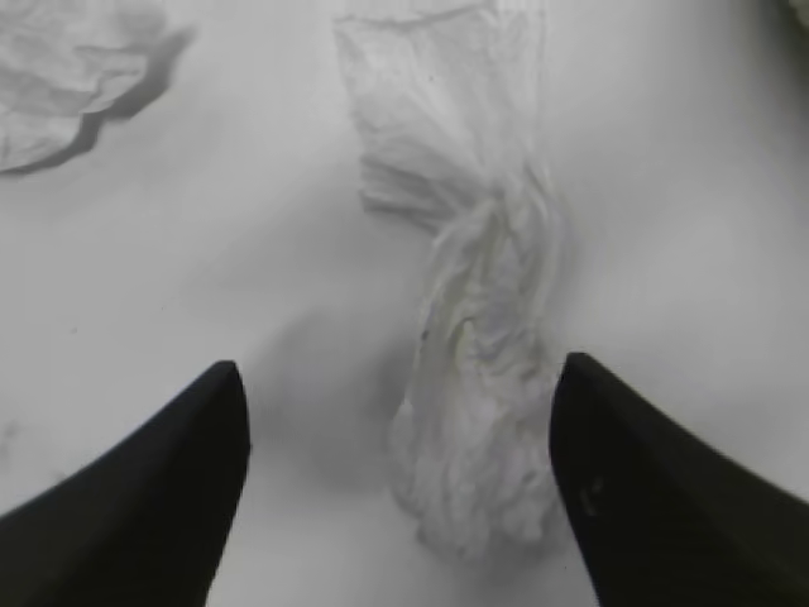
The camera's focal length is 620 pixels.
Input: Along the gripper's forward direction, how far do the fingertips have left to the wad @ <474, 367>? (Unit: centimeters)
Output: 2.5 centimeters ahead.
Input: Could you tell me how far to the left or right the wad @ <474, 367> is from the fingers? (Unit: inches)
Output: From here, 0.7 inches right.
